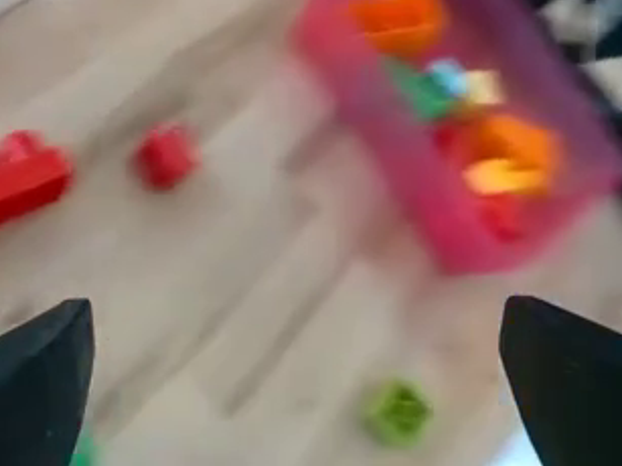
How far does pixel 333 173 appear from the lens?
484mm

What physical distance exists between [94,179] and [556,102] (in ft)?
1.30

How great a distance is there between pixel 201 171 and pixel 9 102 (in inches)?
4.95

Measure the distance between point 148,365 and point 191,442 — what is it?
0.05 m

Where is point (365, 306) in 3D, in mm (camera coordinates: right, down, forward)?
(36, 51, 462)

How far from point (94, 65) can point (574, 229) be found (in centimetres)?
43.6

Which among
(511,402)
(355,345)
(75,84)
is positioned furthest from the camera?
(511,402)

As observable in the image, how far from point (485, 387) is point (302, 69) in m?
0.27

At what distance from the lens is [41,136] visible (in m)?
0.38

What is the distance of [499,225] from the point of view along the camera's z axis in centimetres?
46.7

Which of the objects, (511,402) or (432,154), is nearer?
(432,154)

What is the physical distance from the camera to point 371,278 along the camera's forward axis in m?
0.47

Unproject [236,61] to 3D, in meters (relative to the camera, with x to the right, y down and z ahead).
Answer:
(-0.055, -0.124, 0.470)

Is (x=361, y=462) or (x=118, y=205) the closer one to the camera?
(x=118, y=205)

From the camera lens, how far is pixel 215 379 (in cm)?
38.7

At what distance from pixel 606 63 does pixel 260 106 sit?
1.424 ft

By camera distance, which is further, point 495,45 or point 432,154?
point 495,45

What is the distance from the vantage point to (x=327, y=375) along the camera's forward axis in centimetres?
42.8

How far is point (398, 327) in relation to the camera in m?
0.47

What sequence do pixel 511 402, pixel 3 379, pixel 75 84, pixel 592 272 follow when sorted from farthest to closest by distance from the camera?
1. pixel 592 272
2. pixel 511 402
3. pixel 75 84
4. pixel 3 379

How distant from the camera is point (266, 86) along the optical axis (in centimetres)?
47.7

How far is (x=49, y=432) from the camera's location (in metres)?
0.09

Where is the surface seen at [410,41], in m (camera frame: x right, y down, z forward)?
(0.074, -0.146, 0.504)
